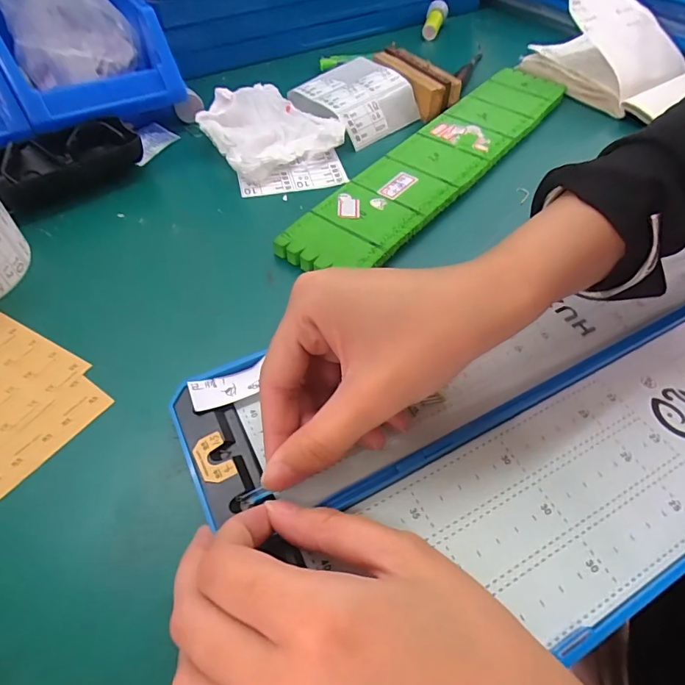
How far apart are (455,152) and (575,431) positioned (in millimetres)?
246

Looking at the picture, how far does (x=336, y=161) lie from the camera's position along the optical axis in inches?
14.29

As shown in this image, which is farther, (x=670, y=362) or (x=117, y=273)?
(x=117, y=273)

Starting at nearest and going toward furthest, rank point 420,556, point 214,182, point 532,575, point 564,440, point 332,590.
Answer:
point 332,590 → point 420,556 → point 532,575 → point 564,440 → point 214,182

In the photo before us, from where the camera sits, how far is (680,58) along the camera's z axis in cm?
45.7

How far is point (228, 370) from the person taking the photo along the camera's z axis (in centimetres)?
22.6

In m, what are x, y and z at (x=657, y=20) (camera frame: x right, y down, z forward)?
(0.334, -0.342, 0.463)

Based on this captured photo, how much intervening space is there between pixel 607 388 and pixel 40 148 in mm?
411

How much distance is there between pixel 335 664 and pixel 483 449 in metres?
0.122

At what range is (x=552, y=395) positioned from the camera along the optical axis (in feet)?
0.737

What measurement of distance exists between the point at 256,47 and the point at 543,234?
43.5cm

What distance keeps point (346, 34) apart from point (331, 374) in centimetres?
49.1

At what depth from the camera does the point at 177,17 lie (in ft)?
1.348

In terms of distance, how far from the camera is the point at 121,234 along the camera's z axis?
0.317 meters

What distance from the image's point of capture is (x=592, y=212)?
18.6 cm

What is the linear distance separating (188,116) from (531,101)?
0.321 meters

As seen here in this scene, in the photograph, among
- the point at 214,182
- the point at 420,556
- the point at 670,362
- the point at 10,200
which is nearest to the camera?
the point at 420,556

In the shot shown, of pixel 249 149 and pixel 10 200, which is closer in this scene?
pixel 10 200

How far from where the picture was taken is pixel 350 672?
0.371 feet

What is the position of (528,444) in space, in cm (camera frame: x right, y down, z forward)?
(8.9, 4.9, 20.9)

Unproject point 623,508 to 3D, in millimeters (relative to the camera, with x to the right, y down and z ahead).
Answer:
(124, 73, 192)

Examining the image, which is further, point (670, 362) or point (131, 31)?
point (131, 31)

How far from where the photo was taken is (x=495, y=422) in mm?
216
